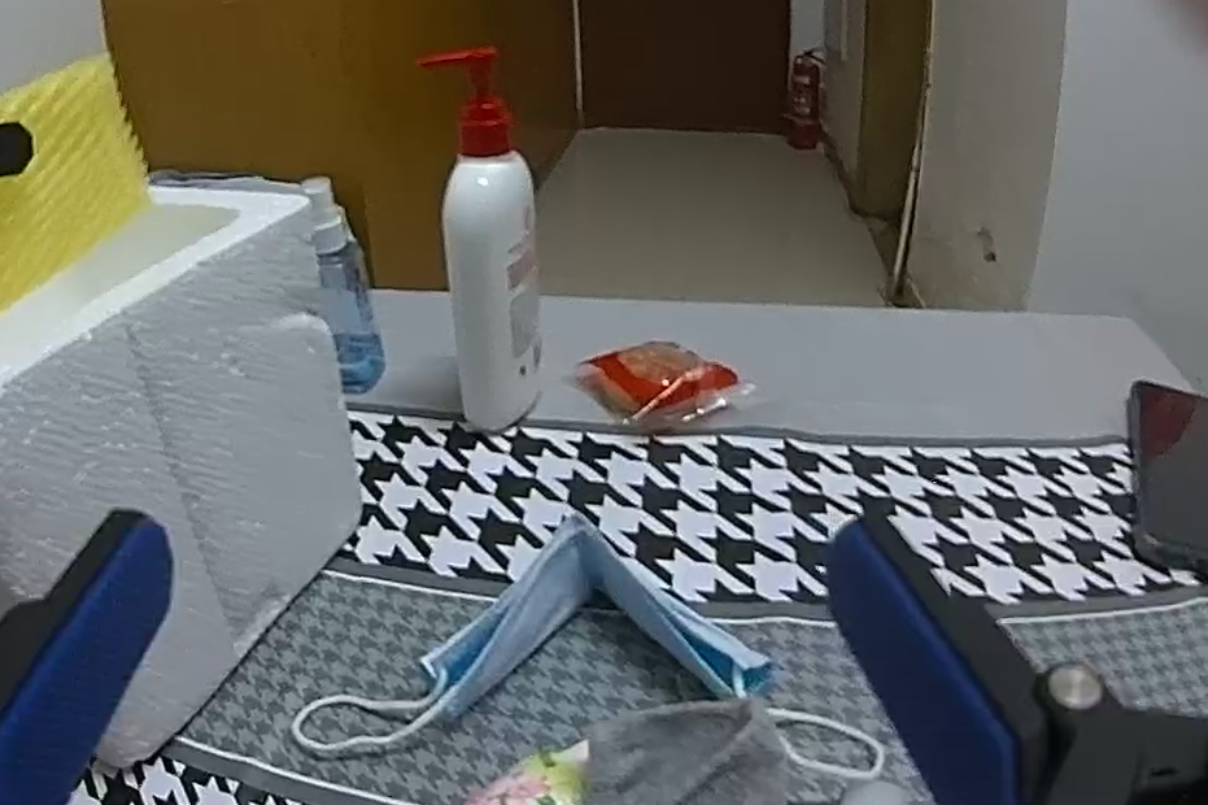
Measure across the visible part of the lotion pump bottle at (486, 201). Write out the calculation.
True size ~ 19.9 cm
Edges: (471, 48), (510, 427)
Size in the image = sqrt((510 - 471)**2 + (427 - 48)**2) = 381 px
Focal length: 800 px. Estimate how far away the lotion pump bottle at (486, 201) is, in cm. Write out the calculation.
Depth = focal length * true size / size in the image = 800 * 19.9 / 381 = 41.8 cm
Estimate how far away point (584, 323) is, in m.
0.529
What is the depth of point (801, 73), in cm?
343.9
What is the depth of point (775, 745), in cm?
18.3
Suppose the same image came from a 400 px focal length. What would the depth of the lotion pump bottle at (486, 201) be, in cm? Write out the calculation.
Depth = focal length * true size / size in the image = 400 * 19.9 / 381 = 20.9 cm
